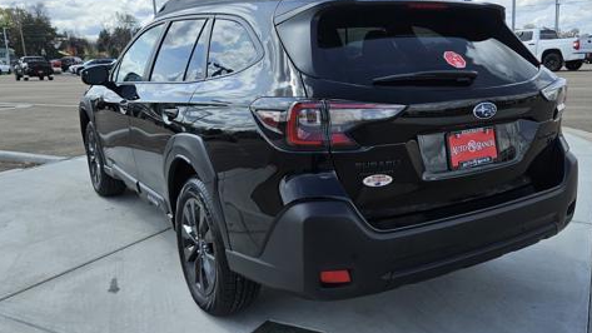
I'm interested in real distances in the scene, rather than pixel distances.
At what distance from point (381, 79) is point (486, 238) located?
89cm

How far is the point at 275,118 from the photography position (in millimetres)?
2340

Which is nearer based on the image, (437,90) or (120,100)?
(437,90)

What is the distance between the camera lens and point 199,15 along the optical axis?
11.1 feet

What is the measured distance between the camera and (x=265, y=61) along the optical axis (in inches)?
100.0

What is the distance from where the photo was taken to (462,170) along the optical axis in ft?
8.13

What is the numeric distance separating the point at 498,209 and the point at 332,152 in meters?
0.90

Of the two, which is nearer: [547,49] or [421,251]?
[421,251]

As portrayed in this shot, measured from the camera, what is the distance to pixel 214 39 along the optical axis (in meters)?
3.11

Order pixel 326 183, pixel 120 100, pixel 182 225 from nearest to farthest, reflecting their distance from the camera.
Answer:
1. pixel 326 183
2. pixel 182 225
3. pixel 120 100

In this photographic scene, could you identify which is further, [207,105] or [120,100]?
[120,100]

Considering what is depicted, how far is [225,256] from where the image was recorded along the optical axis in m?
2.80

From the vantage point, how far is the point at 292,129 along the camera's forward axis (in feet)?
7.46

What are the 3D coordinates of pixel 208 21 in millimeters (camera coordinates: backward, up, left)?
(-3233, 836, 504)

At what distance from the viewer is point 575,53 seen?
2363 centimetres

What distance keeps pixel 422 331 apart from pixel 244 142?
135 centimetres

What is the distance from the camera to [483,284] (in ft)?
10.9

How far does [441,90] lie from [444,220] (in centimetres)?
57

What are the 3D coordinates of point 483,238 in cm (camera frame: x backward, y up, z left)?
(-251, -33, -86)

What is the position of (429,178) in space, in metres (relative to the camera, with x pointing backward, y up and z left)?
(-2.40, -0.05, -0.58)

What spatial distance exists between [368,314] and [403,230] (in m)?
0.92

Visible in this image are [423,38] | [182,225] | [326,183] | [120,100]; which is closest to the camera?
[326,183]

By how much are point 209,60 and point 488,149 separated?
1.57 m
